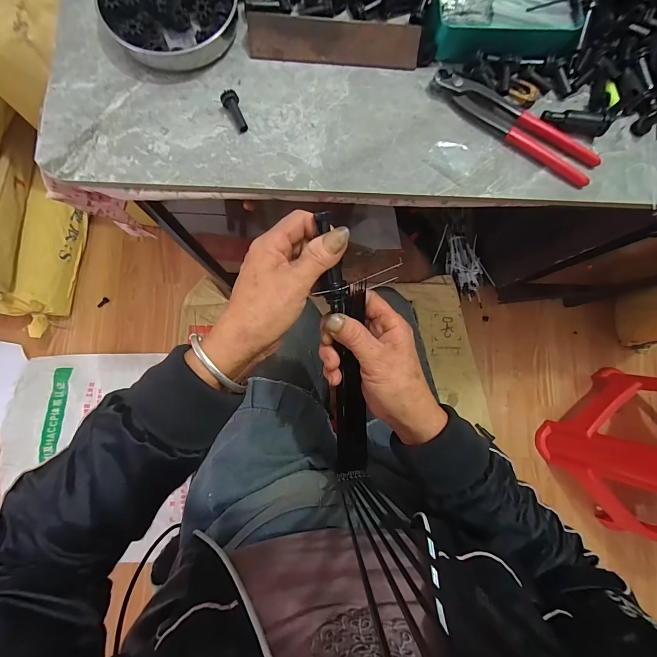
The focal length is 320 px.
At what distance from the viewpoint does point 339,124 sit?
347mm

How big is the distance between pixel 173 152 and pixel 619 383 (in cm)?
133.2

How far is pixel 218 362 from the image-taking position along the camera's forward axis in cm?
22.6

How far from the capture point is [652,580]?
3.639 feet

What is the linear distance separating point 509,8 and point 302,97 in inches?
8.94

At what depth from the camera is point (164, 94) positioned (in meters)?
0.344

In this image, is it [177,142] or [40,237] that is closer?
[177,142]

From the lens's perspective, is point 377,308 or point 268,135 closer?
point 377,308

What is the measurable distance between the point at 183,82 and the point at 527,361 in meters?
1.222

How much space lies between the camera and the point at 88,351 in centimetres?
106.2

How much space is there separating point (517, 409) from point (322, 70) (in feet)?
3.780

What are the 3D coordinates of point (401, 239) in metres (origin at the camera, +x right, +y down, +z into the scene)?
(0.261, -0.317, 1.147)

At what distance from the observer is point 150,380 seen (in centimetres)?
23.3

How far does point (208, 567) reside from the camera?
22.2 cm

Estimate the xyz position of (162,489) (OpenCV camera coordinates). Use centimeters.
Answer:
(-12.2, 11.8, 23.6)

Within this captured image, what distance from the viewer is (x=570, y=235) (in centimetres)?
69.8

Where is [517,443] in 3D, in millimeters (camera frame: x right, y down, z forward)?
(646, 392, 1101)

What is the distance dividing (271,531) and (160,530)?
241 millimetres

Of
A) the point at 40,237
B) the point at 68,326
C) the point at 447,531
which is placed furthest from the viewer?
the point at 68,326

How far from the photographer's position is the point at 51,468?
21.6cm

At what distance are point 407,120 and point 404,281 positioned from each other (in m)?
0.805

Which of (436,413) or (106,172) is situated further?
(106,172)

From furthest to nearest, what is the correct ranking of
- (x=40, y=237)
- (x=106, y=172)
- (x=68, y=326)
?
(x=68, y=326), (x=40, y=237), (x=106, y=172)
